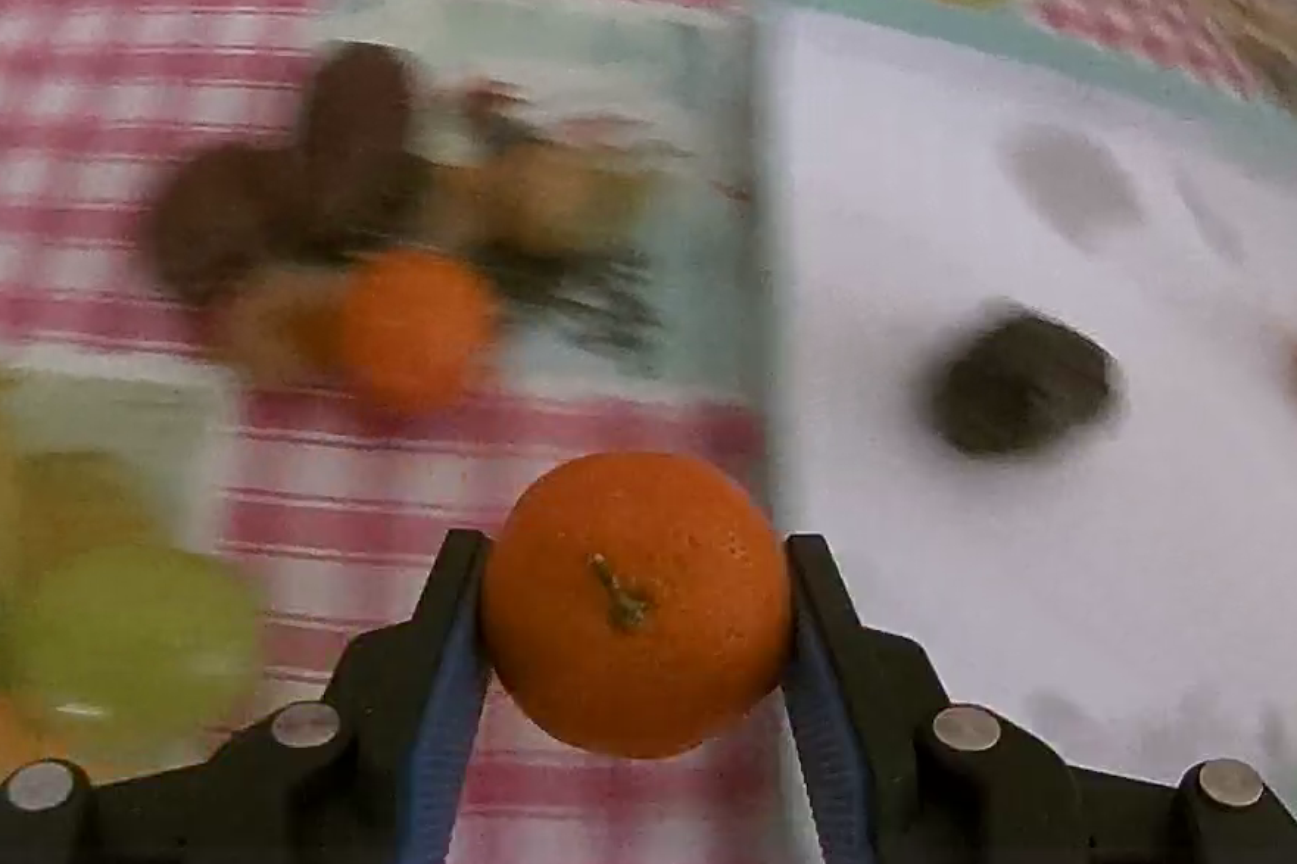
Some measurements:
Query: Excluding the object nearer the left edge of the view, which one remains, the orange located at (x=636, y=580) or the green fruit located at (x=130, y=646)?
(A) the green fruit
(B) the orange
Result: B
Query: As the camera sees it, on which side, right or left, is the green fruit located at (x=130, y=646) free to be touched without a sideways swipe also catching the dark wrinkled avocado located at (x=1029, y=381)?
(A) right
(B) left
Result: B
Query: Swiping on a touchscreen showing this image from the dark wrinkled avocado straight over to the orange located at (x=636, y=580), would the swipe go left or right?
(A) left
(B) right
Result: A
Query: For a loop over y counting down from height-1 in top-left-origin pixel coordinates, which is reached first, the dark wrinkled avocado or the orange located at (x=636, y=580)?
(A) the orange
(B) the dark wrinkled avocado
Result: A
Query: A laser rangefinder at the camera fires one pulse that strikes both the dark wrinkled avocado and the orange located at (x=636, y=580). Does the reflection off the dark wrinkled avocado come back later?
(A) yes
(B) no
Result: A
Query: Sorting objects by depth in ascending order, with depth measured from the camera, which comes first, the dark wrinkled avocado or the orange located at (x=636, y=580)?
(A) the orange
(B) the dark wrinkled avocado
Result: A
